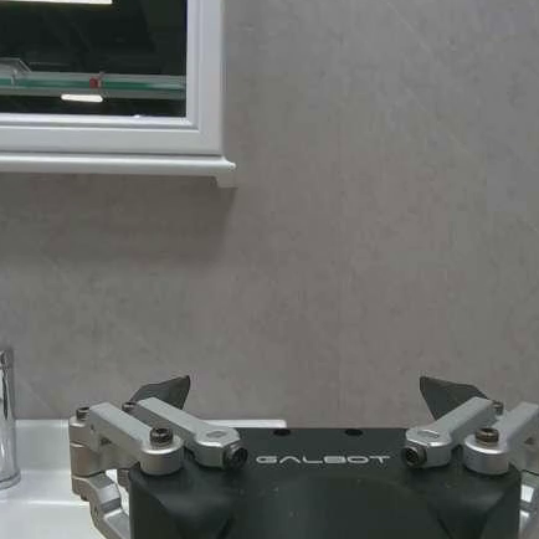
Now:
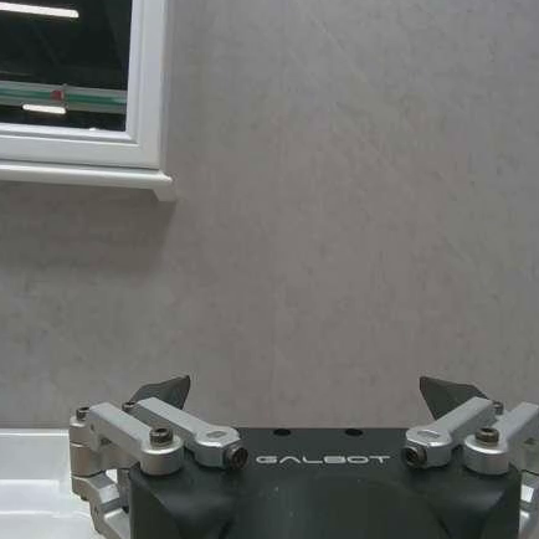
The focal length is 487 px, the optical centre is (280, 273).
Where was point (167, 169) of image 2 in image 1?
[227, 154]
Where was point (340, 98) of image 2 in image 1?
[403, 71]
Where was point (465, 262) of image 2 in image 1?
out of view
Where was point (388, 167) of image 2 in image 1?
[455, 142]
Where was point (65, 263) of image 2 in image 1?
[127, 255]
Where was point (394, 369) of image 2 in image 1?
[465, 355]
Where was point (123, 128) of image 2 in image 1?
[182, 114]
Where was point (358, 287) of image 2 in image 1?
[426, 270]
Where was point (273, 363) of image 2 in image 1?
[340, 351]
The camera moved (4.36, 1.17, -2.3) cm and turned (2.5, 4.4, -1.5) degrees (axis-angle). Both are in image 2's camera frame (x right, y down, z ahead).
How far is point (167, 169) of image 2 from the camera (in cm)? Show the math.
Match in image 1: (227, 154)
Lens distortion: small
With the camera's turn undone = (227, 154) rotated by (-2.5, -4.4, 1.5) degrees = (192, 173)
Shift in x = 192 - 167 = 25 px
Pixels from centre = 192 - 280 = -88 px
Depth = (focal length · move right - pixels from centre · move ahead) / shift = (487 · 4.36 - (-88) · (-2.3)) / 25 = (2123.32 - 202.4) / 25 = 1920.92 / 25 = 76.8 cm
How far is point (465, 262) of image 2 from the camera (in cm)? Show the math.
Match in image 1: out of view, so can't triangulate
Depth ≈ 84.5 cm
